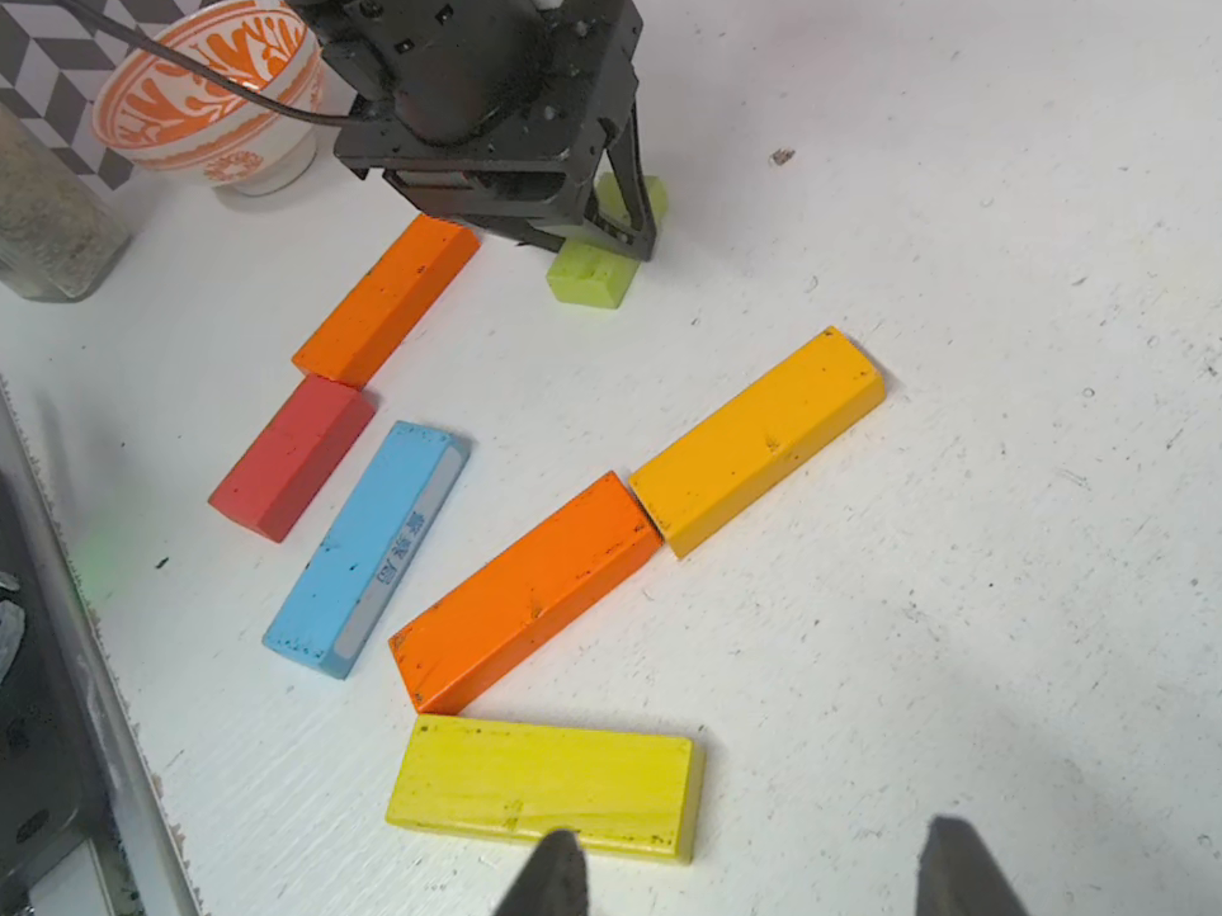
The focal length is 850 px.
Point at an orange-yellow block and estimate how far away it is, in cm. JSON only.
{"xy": [726, 462], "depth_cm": 27.6}
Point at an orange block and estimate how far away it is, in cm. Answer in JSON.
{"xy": [583, 552], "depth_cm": 27.3}
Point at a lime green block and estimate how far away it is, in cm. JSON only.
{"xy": [590, 277], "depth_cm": 33.7}
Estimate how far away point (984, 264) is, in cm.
31.0
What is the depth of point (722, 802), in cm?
22.9
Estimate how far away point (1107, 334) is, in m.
0.28
